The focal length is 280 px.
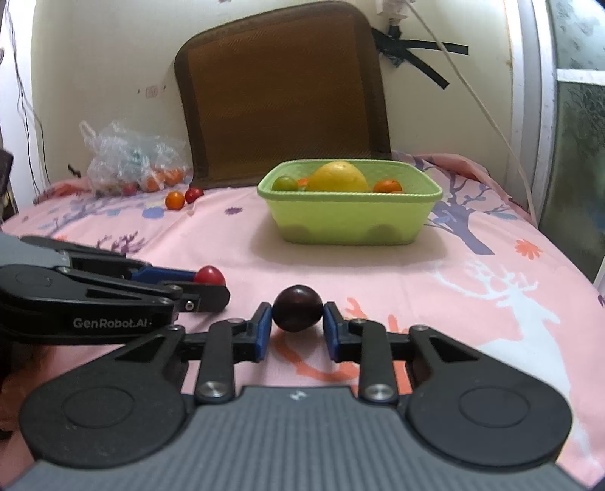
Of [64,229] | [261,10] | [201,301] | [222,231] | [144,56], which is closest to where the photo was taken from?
[201,301]

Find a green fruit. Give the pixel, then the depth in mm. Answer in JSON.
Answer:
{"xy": [284, 183], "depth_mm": 287}

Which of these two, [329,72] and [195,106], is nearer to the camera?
[329,72]

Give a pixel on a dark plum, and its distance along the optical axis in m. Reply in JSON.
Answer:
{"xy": [298, 308], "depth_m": 0.135}

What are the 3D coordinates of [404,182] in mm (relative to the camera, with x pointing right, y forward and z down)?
(144, 344, -78)

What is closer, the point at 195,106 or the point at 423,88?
the point at 423,88

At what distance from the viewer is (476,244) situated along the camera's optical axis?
243 millimetres

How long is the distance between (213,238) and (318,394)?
0.842ft

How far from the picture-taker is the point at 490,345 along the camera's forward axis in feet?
0.441

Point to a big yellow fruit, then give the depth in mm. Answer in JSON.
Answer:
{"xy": [336, 177], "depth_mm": 255}

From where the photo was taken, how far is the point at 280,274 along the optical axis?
226 millimetres

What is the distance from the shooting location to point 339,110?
1.502ft

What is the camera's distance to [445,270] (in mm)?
211

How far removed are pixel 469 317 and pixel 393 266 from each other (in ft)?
0.259

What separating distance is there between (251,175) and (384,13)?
39.1 centimetres

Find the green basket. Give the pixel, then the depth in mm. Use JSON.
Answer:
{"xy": [351, 221], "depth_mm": 243}

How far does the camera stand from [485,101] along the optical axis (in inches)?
15.90

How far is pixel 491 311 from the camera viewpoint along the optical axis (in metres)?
0.161

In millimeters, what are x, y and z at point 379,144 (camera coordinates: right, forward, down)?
(152, 474, -175)

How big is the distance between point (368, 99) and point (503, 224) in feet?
1.009

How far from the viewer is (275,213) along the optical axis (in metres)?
0.258
